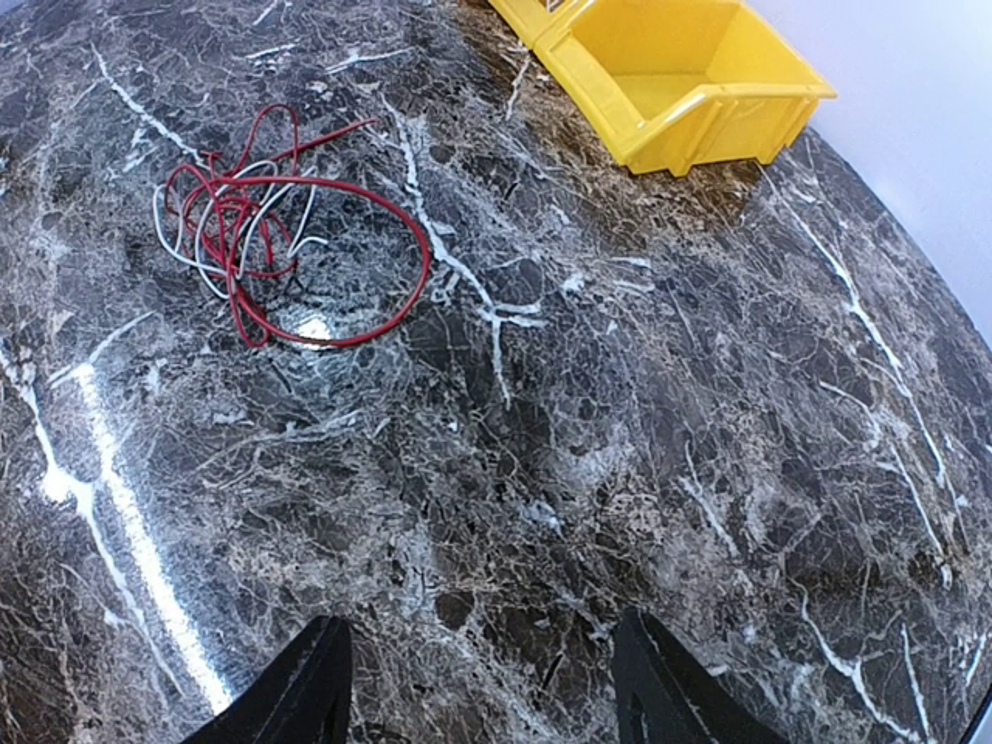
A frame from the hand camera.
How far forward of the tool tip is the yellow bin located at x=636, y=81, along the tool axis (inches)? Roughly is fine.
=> Approximately 14 inches.
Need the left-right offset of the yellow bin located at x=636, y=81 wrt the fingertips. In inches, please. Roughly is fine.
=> From here, 5 inches right.
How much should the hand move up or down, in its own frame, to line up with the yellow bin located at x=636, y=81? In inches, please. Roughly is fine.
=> You'd move 5 inches up.
